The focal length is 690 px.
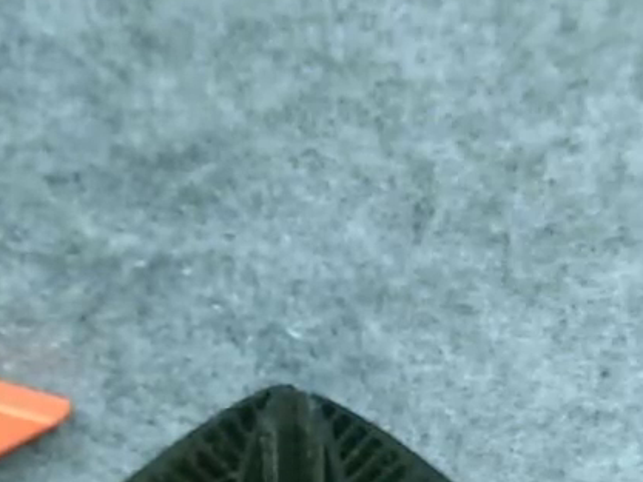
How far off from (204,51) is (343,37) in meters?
0.021

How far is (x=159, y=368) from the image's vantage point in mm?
116

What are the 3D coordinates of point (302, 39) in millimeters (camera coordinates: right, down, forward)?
(-3, -31, 107)

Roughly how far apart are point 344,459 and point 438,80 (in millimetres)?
59

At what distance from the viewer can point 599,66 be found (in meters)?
0.106

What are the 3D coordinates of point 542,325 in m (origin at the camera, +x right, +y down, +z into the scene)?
(0.036, 0.014, 0.113)

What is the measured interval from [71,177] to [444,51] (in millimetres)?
61

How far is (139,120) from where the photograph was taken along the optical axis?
110mm

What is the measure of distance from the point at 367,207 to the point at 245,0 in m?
0.036

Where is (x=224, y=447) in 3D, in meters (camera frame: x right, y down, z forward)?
(-0.014, 0.030, 0.101)

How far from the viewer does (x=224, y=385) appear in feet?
0.379

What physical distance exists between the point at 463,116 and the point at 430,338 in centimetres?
3.6

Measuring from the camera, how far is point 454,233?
0.111 m

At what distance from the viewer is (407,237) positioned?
0.365 ft

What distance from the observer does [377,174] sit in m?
0.110

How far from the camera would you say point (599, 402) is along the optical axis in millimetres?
114

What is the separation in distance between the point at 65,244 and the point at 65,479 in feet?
0.134

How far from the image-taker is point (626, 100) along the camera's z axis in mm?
107
